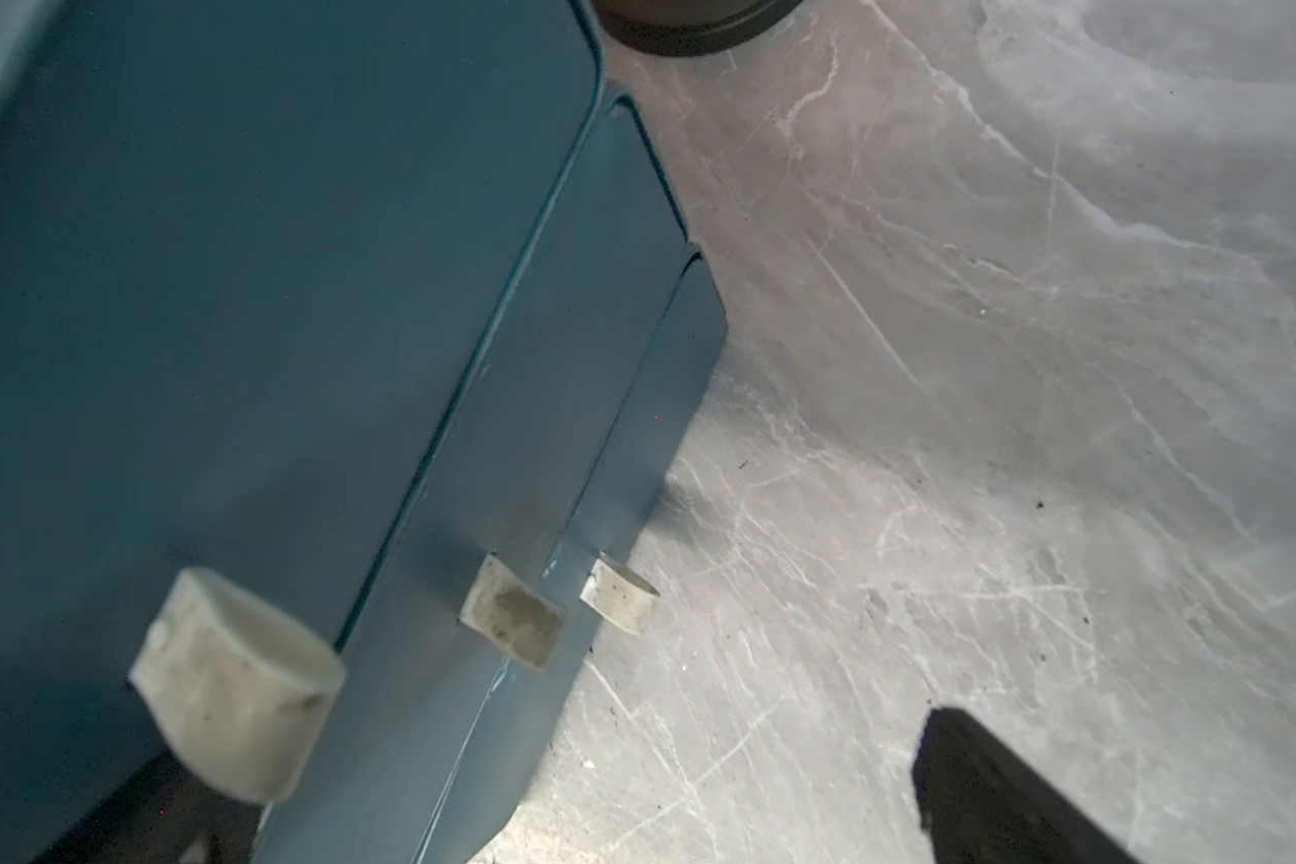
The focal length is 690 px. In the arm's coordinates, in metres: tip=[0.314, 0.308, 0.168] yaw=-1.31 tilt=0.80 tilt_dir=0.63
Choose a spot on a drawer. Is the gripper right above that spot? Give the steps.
Drawer: pixel (480, 811)
Going straight down, the gripper lands at: (744, 638)
Offset right in the image ~ -0.074 m
Offset up in the image ~ -0.045 m
Image right, in the arm's axes = (cos(yaw), sin(yaw)) = (cos(-1.31), sin(-1.31)) = (0.258, -0.966)
Image up, in the arm's axes = (-sin(yaw), cos(yaw)) = (0.966, 0.258)
Move = offset right * image right + offset up * image up = -0.074 * (0.258, -0.966) + (-0.045) * (0.966, 0.258) = (-0.063, 0.060) m
Goal = tip + move = (0.314, 0.308) + (-0.063, 0.060) = (0.251, 0.368) m
Length of the move = sqrt((-0.063)**2 + 0.060**2) = 0.087 m
Lined up (within 0.02 m)? 0.087 >= 0.02, so no
